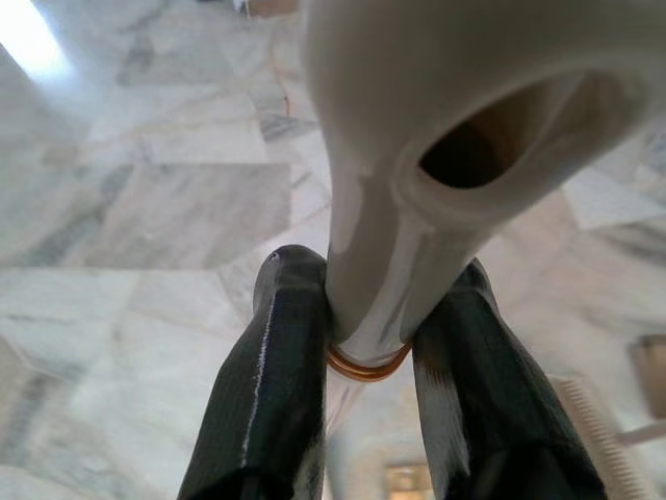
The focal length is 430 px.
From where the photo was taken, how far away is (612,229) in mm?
872

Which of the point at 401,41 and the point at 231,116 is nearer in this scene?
the point at 401,41

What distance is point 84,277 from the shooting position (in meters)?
0.862

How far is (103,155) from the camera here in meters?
1.031

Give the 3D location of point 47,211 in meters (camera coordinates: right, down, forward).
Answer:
(-0.653, -0.079, 0.948)

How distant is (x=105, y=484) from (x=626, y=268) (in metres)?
1.001

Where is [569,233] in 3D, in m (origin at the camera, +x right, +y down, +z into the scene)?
(0.477, -0.028, 0.871)

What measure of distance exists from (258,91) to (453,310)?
3.795 ft

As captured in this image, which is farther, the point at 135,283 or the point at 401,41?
the point at 135,283

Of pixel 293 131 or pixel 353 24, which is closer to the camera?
pixel 353 24

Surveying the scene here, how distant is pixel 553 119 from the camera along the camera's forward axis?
6.5 centimetres

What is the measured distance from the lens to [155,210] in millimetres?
934

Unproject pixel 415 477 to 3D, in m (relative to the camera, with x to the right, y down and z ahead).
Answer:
(0.114, 0.339, 0.622)

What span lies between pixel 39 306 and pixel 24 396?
6.98 inches

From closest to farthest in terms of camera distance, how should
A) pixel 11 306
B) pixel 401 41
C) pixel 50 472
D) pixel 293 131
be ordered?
pixel 401 41 → pixel 50 472 → pixel 11 306 → pixel 293 131

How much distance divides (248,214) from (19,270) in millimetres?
486

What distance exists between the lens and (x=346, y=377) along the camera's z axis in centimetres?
9.6

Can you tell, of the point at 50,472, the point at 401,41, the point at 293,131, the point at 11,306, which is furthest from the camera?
the point at 293,131

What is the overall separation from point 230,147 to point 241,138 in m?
0.039

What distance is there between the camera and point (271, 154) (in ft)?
3.283

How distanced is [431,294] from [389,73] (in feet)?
0.114

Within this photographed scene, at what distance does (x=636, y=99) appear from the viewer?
6.2cm

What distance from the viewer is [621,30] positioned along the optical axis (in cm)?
5.5
